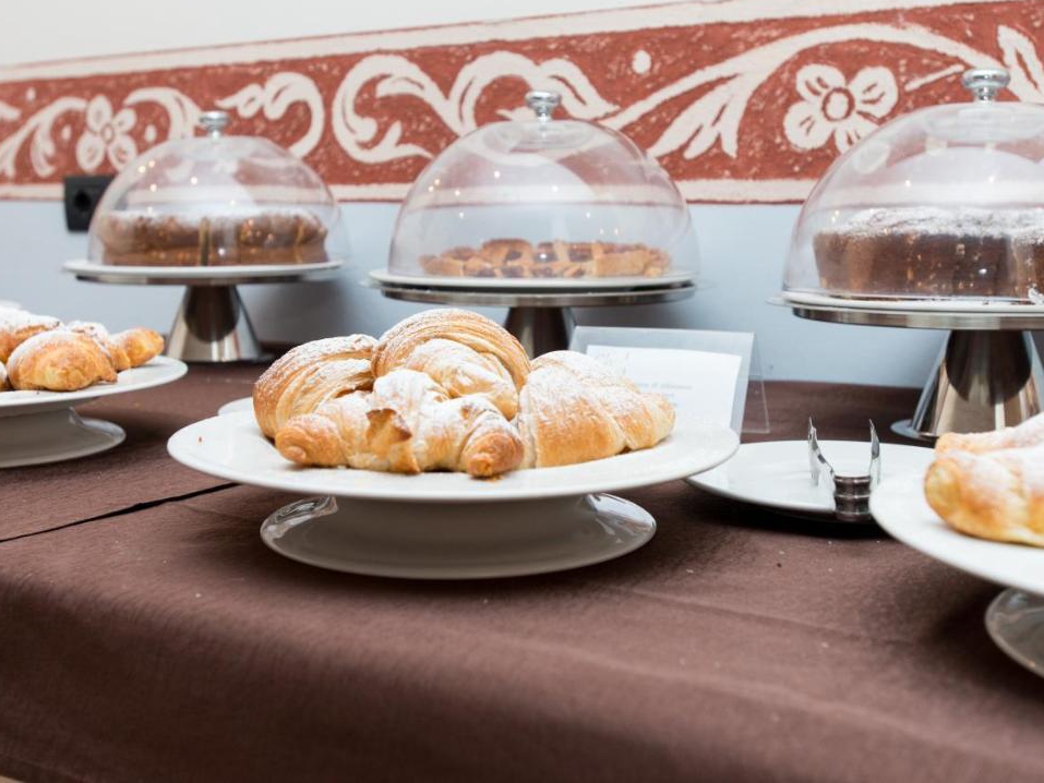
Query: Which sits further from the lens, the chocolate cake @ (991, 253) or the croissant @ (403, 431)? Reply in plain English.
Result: It's the chocolate cake.
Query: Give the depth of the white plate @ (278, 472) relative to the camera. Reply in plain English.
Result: Somewhere near 103.5 centimetres.
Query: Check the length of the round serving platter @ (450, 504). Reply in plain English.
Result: It's 30.9 centimetres long.
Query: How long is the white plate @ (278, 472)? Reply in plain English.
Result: Probably 30.0 centimetres.
